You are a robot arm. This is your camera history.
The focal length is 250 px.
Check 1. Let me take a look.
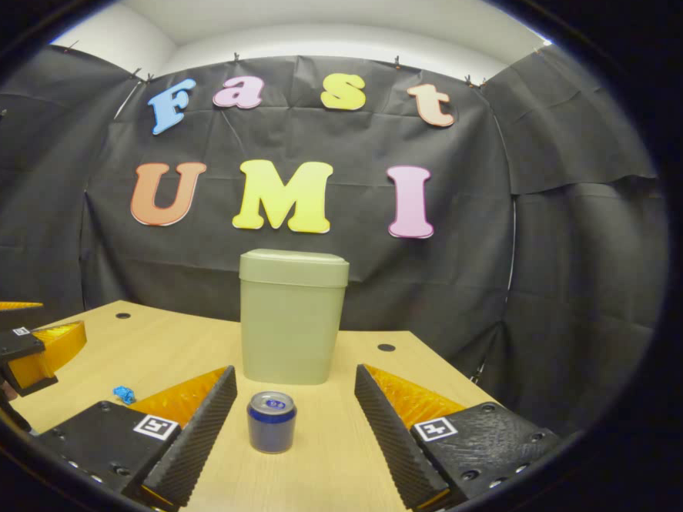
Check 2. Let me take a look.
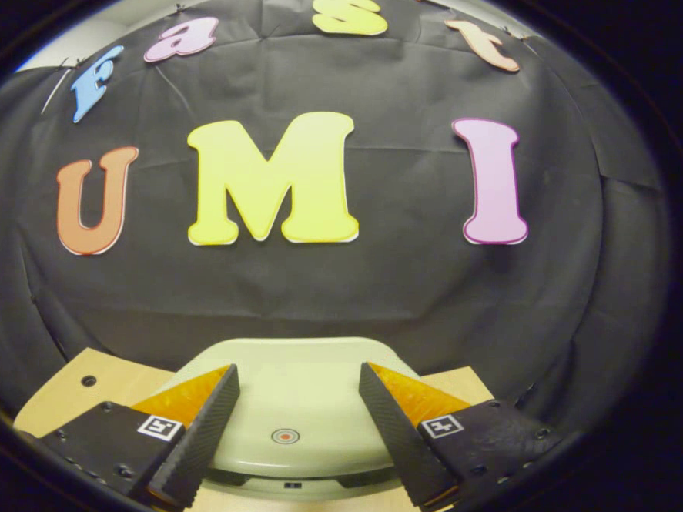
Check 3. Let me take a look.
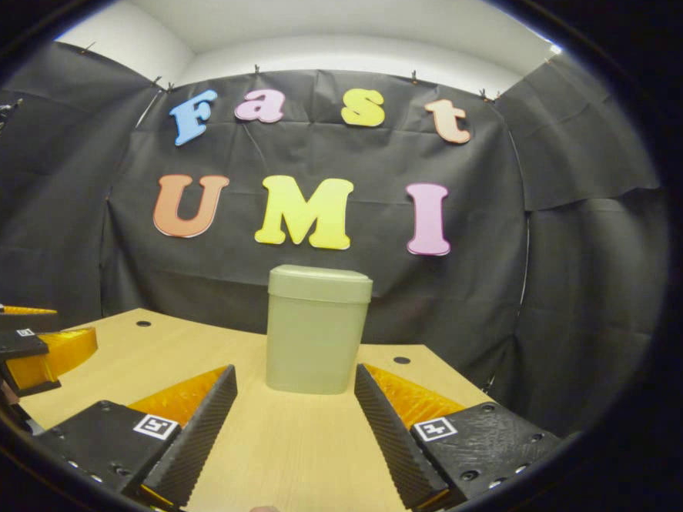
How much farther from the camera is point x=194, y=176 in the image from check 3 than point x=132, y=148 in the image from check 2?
18.6 inches
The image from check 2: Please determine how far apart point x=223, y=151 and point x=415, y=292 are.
about 19.6 inches
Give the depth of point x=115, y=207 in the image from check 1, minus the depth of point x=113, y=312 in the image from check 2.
9.6 inches
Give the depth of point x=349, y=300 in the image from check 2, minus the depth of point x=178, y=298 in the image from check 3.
-11.6 inches
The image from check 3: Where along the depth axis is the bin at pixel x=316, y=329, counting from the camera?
about 17.3 inches
